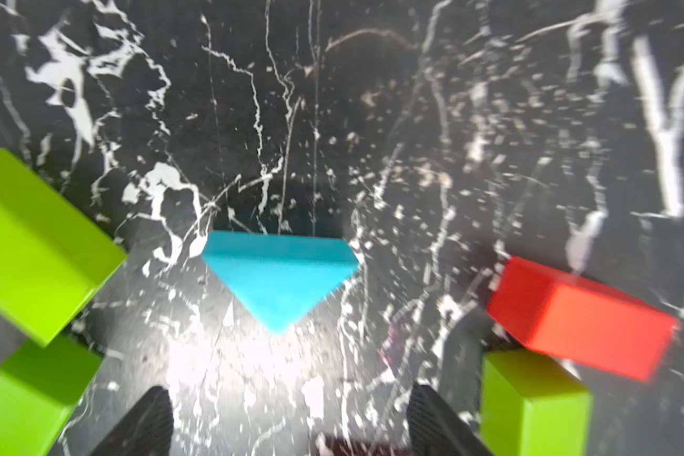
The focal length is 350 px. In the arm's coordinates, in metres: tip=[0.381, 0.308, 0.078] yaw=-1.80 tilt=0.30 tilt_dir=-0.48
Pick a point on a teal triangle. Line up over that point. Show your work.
Teal triangle: pixel (277, 276)
Going straight down, the gripper lands at: (290, 333)
Error right in the picture ≈ -0.005 m
Error up in the picture ≈ 0.021 m
Picture right, in the arm's axes = (cos(yaw), sin(yaw)) = (cos(-1.80), sin(-1.80)) = (-0.227, -0.974)
Picture up, in the arm's axes = (-sin(yaw), cos(yaw)) = (0.974, -0.227)
Move = error right · picture right + error up · picture up = -0.005 · (-0.227, -0.974) + 0.021 · (0.974, -0.227) = (0.022, 0.000) m
Target = tip + move = (0.381, 0.308) + (0.022, 0.000) = (0.403, 0.308) m
Length of the move = √(0.022² + 0.000²) = 0.022 m
Lined up before the move (within 0.02 m)? 0.022 ≥ 0.02, so no
